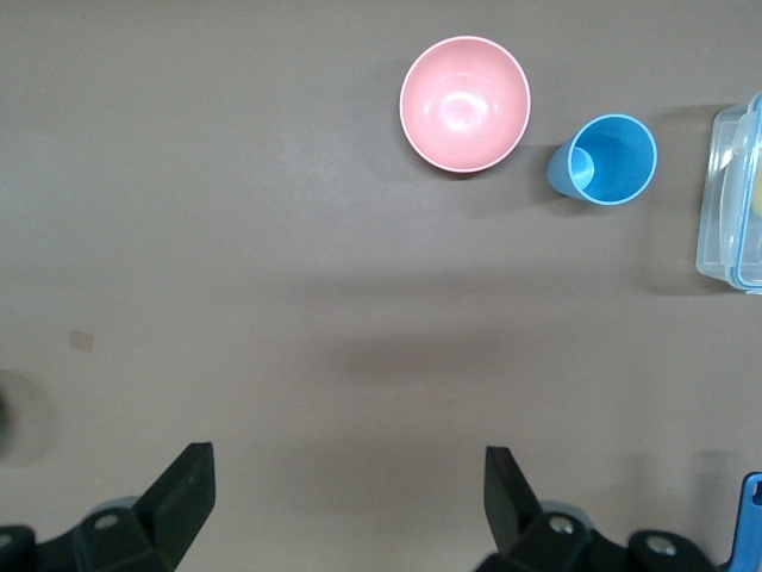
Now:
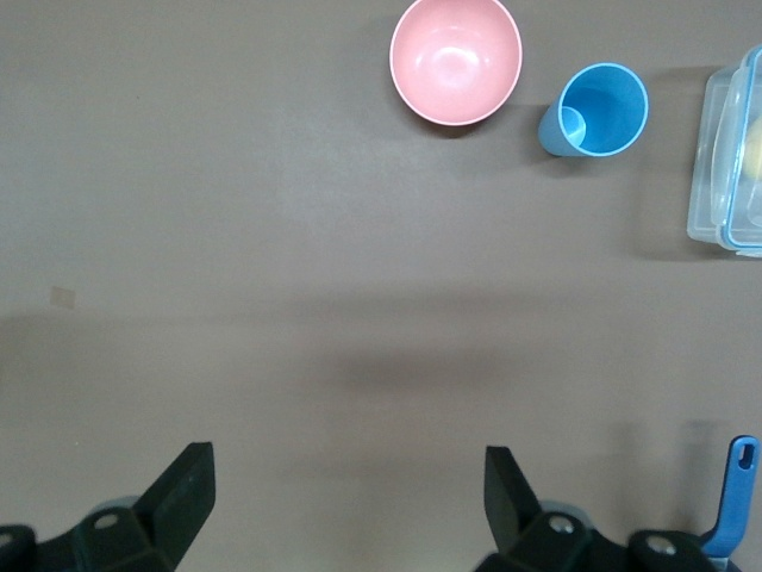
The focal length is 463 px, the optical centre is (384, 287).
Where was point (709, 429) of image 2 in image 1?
[720, 461]
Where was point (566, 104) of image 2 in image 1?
[575, 148]
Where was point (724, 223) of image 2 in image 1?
[733, 265]
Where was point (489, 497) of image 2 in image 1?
on the gripper
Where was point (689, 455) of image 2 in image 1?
[702, 486]
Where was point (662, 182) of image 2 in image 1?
[671, 219]
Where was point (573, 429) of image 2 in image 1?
[584, 462]
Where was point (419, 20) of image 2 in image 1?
[428, 68]
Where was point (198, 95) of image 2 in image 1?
[210, 142]
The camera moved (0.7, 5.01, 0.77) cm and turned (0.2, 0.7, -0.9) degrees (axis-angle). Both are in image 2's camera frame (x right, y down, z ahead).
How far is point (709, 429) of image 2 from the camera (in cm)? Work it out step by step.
Match in image 1: (720, 461)
Lens distortion: small
With the camera's turn undone = (720, 461) rotated by (-0.2, -0.7, 0.9) degrees = (709, 467)
Shift in y = 467 - 429 = 38 px
Pixels from centre = 467 - 287 = 180 px
Depth = (focal length × move down - pixels from centre × move ahead) / shift = (463 × 5.01 - 180 × 0.77) / 38 = (2319.63 - 138.6) / 38 = 2181.03 / 38 = 57.4 cm
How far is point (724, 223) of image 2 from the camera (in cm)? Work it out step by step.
Match in image 1: (733, 265)
Lens distortion: small
With the camera's turn undone = (733, 265) rotated by (-0.2, -0.7, 0.9) degrees = (724, 272)
Shift in y = 272 - 223 = 49 px
Pixels from centre = 272 - 287 = -15 px
Depth = (focal length × move down - pixels from centre × move ahead) / shift = (463 × 5.01 - (-15) × 0.77) / 49 = (2319.63 - (-11.55)) / 49 = 2331.18 / 49 = 47.6 cm
